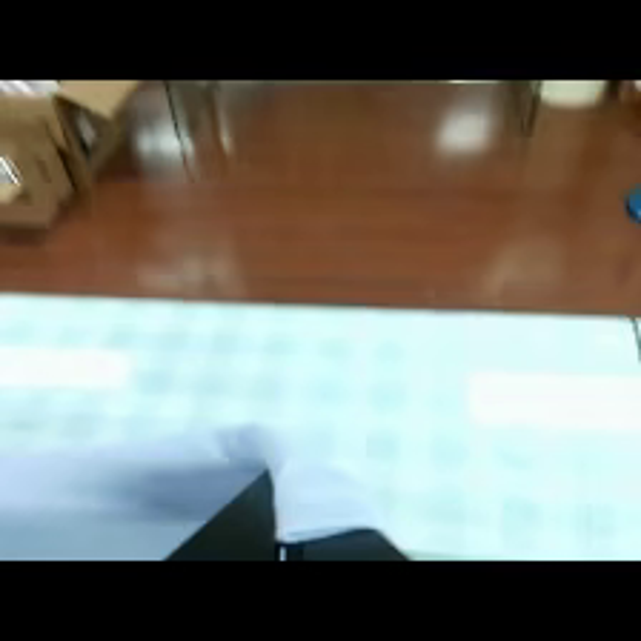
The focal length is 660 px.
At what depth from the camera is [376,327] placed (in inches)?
35.76

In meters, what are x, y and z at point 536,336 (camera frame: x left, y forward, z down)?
(-0.343, 0.873, -0.026)

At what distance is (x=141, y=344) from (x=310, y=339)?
239 mm

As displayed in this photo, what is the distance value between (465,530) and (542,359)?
26.7 centimetres

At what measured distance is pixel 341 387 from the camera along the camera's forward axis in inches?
33.47

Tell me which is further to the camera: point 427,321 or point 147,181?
point 147,181

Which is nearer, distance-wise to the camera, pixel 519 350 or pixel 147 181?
pixel 519 350

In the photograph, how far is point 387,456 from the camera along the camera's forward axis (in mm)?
781

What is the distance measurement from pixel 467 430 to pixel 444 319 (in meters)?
0.18

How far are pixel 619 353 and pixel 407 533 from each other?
377mm

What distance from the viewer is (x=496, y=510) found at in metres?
0.73

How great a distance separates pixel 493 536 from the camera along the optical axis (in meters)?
0.71

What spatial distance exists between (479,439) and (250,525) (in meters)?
0.69

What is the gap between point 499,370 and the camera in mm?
843

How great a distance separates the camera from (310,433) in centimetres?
81.1

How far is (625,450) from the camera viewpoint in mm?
760

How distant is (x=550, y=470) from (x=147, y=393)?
50.7cm

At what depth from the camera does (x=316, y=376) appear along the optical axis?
86.6cm

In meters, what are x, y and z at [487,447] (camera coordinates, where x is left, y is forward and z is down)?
(-0.248, 0.776, 0.109)

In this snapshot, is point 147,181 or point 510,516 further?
point 147,181

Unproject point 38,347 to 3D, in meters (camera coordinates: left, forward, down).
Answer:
(0.344, 0.942, -0.012)
